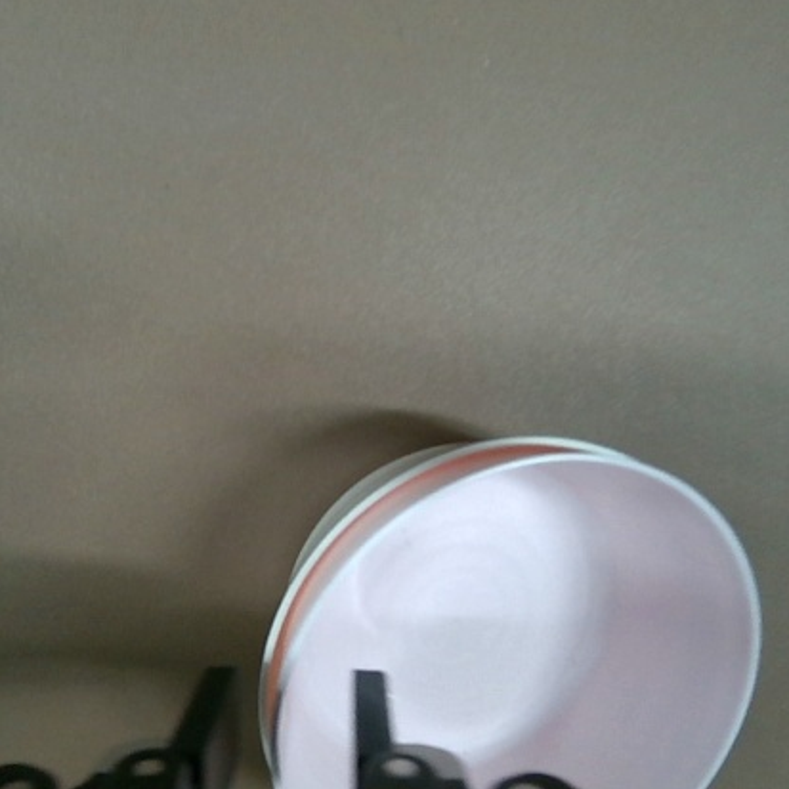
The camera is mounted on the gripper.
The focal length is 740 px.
left-right and up-down from the gripper's centerline to the pink bowl near (545, 648): right by 7 cm, then up by 1 cm
fingertip advance needed to reach the pink bowl near (545, 648): 4 cm
